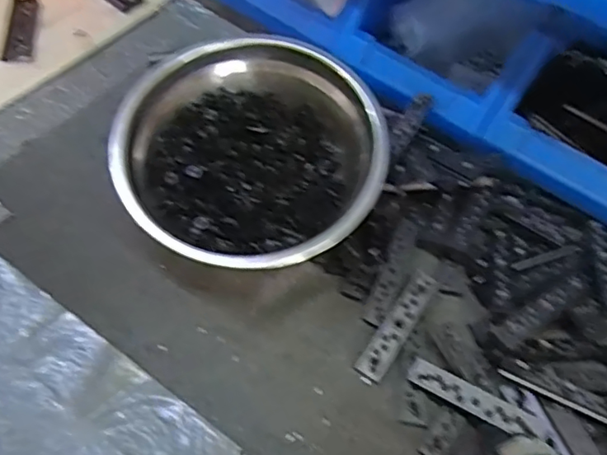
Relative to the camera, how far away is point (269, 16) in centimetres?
52.9

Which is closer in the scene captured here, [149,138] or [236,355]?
[236,355]

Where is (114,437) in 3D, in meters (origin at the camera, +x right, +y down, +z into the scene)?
(-0.118, 0.131, 0.348)

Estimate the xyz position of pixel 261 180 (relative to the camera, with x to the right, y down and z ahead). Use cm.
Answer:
(-3.4, -3.8, 45.3)

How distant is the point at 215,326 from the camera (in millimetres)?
393

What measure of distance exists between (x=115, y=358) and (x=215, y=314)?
7.3cm

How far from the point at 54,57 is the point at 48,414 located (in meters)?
0.334

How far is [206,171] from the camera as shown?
1.445 feet

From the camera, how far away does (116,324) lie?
389 mm

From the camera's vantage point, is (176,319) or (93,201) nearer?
(176,319)

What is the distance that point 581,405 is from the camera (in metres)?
0.367

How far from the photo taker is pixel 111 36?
0.550 m

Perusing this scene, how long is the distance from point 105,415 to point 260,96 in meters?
0.275

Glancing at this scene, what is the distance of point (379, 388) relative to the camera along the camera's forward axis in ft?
1.246

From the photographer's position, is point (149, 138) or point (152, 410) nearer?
point (152, 410)

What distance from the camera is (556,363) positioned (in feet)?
1.309

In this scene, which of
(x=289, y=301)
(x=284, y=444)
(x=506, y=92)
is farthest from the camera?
(x=506, y=92)

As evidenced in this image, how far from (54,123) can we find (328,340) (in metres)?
0.302

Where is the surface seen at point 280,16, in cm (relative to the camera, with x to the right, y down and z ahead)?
(-2.1, -19.7, 52.0)

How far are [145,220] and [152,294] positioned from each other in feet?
0.203

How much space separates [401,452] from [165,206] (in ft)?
0.776

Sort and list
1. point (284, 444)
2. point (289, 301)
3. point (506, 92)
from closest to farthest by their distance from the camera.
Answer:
1. point (284, 444)
2. point (289, 301)
3. point (506, 92)

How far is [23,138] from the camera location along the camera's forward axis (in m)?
0.469
